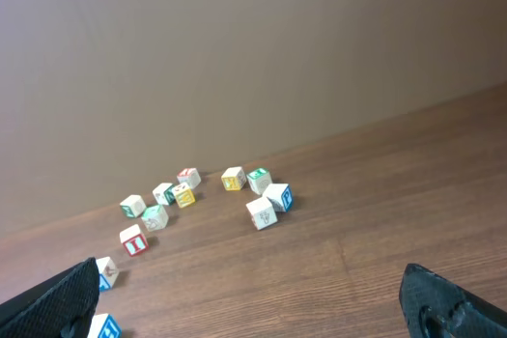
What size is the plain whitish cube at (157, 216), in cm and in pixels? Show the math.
Actual size ≈ 3.9 cm
Endpoints: (144, 223), (166, 212)
Size in the image = √((166 − 144)² + (223 − 212)²) = 25 px
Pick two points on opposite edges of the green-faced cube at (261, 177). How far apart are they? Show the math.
Actual size ≈ 4.0 cm
Endpoints: (251, 188), (268, 171)
Size in the image = √((268 − 251)² + (188 − 171)²) = 24 px
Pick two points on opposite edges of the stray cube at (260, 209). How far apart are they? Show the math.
Actual size ≈ 3.9 cm
Endpoints: (256, 199), (268, 225)
Size in the image = √((268 − 256)² + (225 − 199)²) = 29 px
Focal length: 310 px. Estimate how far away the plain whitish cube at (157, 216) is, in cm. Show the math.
Depth = focal length × actual size ÷ size in the image = 310 × 3.9 ÷ 25 = 48.4 cm
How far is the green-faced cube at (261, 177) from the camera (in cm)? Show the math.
Depth = focal length × actual size ÷ size in the image = 310 × 4.0 ÷ 24 = 51.7 cm
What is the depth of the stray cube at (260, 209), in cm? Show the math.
Depth = focal length × actual size ÷ size in the image = 310 × 3.9 ÷ 29 = 41.7 cm
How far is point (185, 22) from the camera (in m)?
0.53
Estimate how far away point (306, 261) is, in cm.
35.2
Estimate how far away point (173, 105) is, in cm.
59.2
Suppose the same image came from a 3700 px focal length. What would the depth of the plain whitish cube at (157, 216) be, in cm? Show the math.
Depth = focal length × actual size ÷ size in the image = 3700 × 3.9 ÷ 25 = 577.2 cm
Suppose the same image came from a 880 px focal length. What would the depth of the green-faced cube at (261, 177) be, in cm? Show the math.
Depth = focal length × actual size ÷ size in the image = 880 × 4.0 ÷ 24 = 146.7 cm
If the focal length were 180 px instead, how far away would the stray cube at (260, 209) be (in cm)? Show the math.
Depth = focal length × actual size ÷ size in the image = 180 × 3.9 ÷ 29 = 24.2 cm
